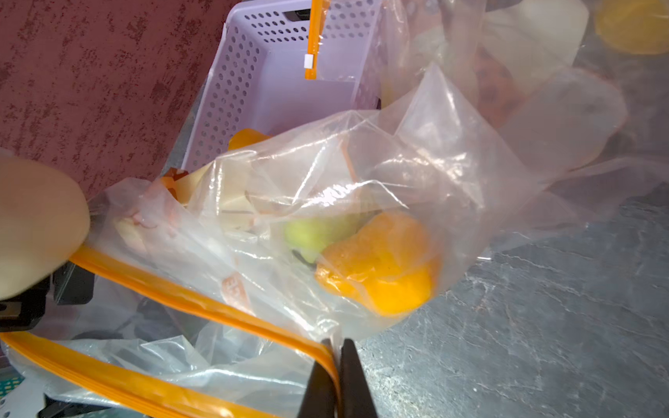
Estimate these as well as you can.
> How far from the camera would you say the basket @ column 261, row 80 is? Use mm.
around 467 millimeters
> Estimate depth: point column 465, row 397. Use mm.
around 264 millimeters
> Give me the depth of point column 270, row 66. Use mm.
around 468 millimeters
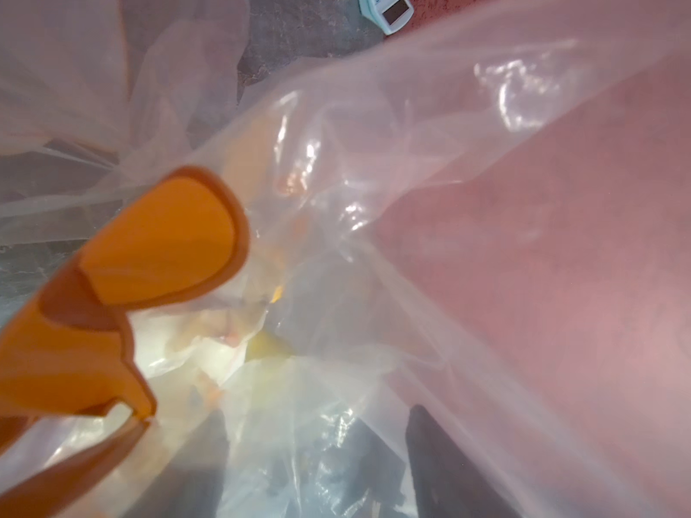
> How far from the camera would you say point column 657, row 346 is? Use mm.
around 502 millimeters
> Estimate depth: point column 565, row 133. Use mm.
around 491 millimeters
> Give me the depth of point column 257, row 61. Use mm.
around 278 millimeters
